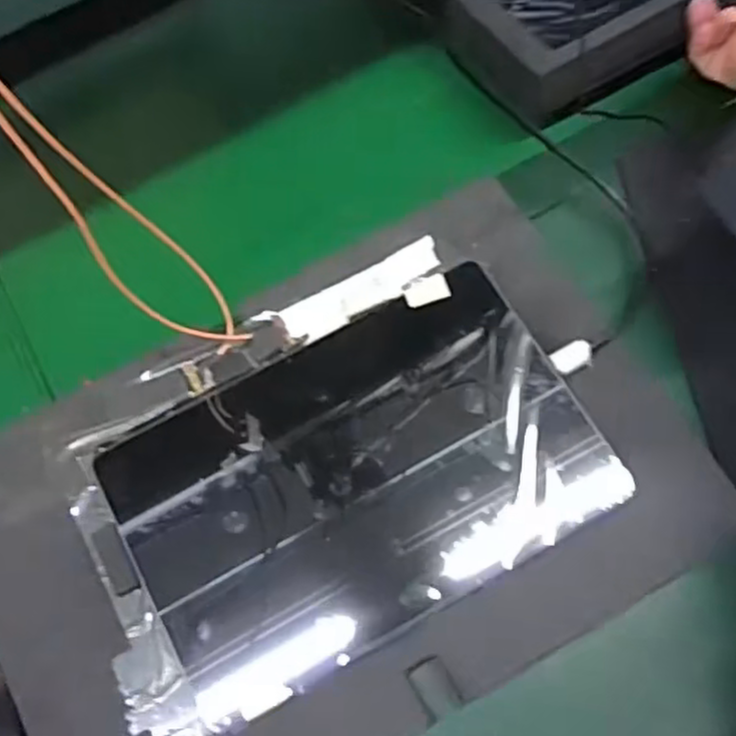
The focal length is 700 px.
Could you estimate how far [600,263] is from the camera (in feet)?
1.524

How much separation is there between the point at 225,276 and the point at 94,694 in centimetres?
28.0

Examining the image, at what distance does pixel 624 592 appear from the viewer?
0.367 m

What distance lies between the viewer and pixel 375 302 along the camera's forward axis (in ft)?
1.387

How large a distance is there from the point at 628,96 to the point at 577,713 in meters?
0.410

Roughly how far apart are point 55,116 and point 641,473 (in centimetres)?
57.2

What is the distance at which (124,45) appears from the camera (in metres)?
0.640

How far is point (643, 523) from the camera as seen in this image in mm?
376

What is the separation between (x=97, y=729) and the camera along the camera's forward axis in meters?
0.338

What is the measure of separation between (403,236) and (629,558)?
9.15 inches

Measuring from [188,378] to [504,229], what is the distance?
214 millimetres

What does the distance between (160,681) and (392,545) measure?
13.9cm

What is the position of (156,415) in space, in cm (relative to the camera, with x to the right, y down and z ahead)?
(-12.2, 3.1, 40.2)

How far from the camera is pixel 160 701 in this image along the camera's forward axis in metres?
0.340

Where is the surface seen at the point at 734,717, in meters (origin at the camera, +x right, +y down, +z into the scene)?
(0.186, 0.179, 0.342)

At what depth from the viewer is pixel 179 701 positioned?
13.36 inches

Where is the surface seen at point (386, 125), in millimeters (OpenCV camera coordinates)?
(12, -168, 526)

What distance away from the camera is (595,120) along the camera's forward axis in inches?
19.32
